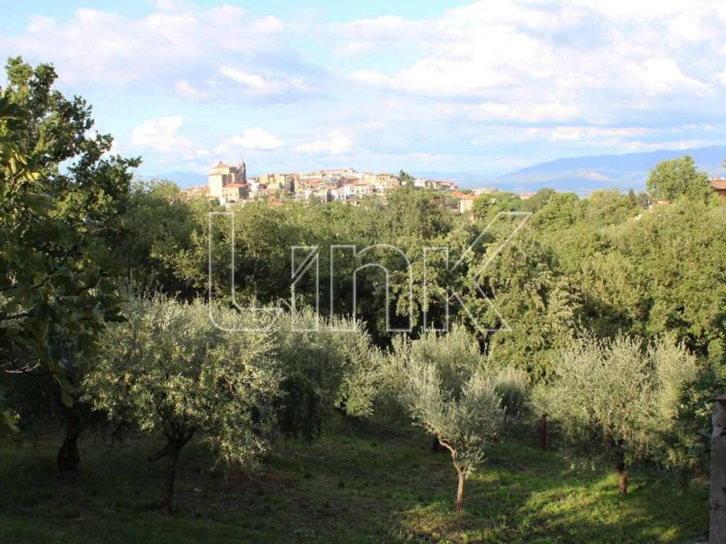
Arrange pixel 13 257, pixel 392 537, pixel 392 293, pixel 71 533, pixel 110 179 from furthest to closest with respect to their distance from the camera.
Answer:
pixel 392 293, pixel 110 179, pixel 392 537, pixel 71 533, pixel 13 257

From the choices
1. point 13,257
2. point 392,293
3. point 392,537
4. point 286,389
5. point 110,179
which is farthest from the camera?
point 392,293

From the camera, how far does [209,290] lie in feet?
99.0

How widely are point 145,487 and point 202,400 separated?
15.4 ft

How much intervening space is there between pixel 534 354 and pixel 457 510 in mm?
13966

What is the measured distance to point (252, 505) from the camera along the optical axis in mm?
18023

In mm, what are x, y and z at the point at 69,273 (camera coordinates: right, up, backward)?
(-1871, -12, -4415)

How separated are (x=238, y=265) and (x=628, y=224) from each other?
22.4m

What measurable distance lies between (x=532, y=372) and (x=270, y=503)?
55.1 ft

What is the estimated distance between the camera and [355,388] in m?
22.9

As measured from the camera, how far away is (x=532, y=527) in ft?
58.4

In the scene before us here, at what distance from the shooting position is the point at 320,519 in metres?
17.4

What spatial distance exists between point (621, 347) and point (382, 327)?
14.9 meters

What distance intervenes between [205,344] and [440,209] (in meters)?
32.4

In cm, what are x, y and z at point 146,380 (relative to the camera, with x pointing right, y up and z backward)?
(-462, -231, -1473)

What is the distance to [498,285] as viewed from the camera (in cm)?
3248

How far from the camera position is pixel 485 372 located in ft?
81.7

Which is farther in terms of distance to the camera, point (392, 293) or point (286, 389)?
point (392, 293)

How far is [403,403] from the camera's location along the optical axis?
2212cm

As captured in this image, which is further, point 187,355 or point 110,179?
point 110,179

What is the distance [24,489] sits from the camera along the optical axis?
16.3 meters

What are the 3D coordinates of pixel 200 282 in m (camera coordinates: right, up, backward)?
(-7.60, -0.51, -32.36)
